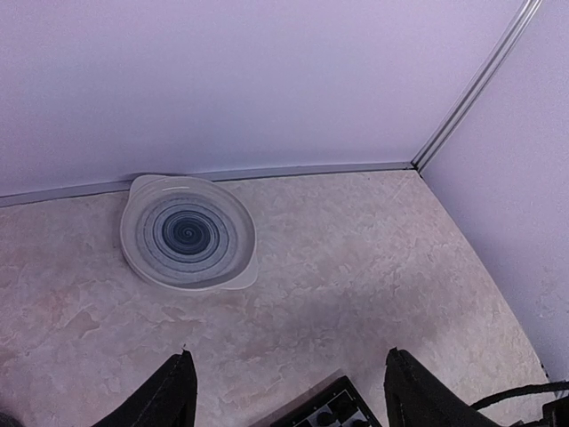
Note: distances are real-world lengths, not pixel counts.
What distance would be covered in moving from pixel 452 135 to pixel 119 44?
786mm

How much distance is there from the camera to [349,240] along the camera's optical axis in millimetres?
527

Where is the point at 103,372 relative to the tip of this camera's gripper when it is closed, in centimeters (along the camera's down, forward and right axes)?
(11.9, 17.5, -19.7)

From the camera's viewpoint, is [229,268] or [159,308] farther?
[229,268]

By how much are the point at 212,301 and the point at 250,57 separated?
0.324m

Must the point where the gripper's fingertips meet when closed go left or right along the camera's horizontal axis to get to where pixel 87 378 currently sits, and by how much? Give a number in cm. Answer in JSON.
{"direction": "left", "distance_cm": 21.2}

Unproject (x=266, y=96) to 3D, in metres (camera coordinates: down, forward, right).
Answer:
(-0.179, 0.455, -0.029)

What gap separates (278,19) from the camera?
0.356 metres

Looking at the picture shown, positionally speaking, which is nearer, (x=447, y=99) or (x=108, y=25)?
(x=108, y=25)

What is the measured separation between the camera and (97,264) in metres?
0.344

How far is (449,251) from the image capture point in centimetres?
61.7

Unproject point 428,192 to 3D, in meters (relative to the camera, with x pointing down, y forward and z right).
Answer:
(-0.054, 0.737, 0.360)

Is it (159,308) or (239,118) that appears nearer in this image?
(159,308)

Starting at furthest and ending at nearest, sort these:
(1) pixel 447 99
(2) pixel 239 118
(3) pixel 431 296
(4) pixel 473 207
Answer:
(4) pixel 473 207 > (1) pixel 447 99 > (3) pixel 431 296 > (2) pixel 239 118

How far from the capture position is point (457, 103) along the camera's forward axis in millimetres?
687

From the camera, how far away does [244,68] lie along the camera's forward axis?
398 mm

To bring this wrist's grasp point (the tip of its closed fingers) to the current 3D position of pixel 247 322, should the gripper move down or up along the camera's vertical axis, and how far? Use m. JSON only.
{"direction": "down", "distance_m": 0.084}

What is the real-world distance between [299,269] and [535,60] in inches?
27.83

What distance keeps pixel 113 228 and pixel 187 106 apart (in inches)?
7.75

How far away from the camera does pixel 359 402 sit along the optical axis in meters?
0.331

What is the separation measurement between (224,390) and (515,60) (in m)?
0.865

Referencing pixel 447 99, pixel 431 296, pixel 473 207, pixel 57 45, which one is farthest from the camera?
pixel 473 207

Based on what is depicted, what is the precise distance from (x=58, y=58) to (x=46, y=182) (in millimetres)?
204

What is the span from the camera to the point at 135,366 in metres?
0.289

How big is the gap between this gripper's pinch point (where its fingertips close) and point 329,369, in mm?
315

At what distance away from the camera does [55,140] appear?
340mm

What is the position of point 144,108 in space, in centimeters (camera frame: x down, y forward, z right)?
(-14.3, 37.8, -19.0)
